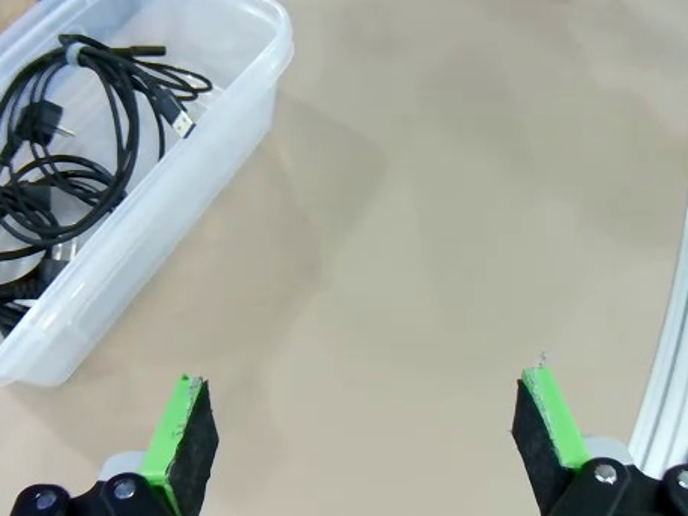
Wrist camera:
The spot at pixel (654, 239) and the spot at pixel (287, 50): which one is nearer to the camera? the spot at pixel (287, 50)
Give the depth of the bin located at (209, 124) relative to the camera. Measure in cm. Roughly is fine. 32 cm
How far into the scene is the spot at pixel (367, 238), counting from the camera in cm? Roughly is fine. 43 cm
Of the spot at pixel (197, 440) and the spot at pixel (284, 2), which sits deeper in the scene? the spot at pixel (284, 2)
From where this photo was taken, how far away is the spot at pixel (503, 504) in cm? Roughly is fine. 35 cm
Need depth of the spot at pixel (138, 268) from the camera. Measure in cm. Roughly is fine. 37 cm
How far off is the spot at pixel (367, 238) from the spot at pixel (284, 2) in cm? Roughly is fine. 29 cm
